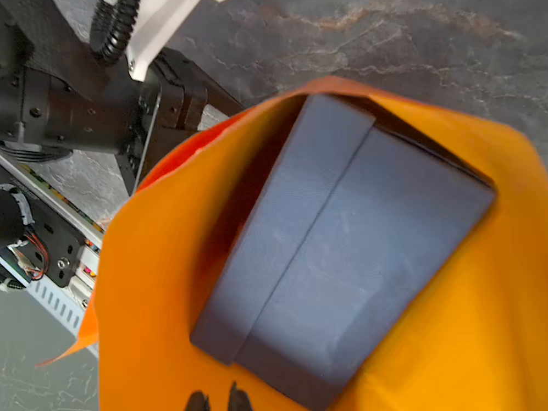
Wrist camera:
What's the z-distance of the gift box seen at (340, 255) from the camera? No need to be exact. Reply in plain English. It's about 154 mm away.
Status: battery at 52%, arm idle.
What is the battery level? 52%
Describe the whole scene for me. A blue-grey box sits inside an open orange bag or wrapper on a dark marbled surface. Black robot parts and cables are on the left, and the dark tips of a gripper show at the bottom edge.
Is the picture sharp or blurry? It looks a little soft, but the main shapes are still clear.
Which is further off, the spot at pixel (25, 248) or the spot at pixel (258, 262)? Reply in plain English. The spot at pixel (25, 248), it's more distant.
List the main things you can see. Box, open bag, robot parts, cables, marbled surface
